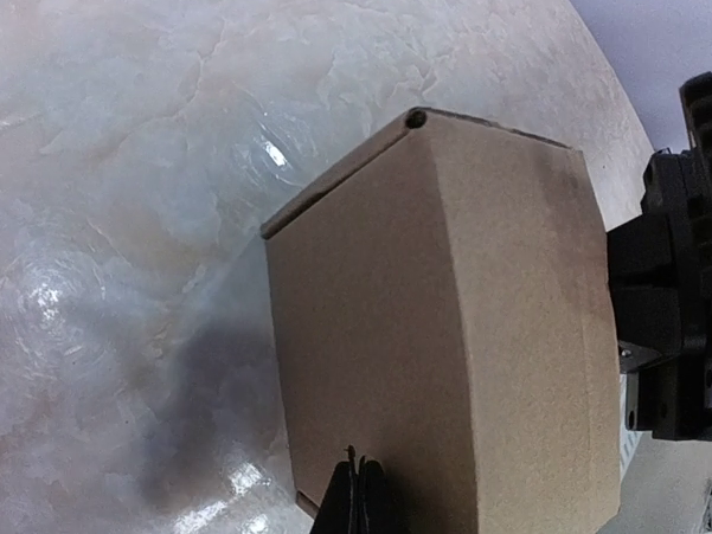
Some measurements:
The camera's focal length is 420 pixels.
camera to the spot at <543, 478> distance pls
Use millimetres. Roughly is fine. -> approx. 88mm
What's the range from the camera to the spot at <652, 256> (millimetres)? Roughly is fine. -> approx. 107mm
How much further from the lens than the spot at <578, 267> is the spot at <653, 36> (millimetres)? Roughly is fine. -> approx. 289mm
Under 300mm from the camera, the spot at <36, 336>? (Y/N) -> Y
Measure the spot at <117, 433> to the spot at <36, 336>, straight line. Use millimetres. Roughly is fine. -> approx. 44mm
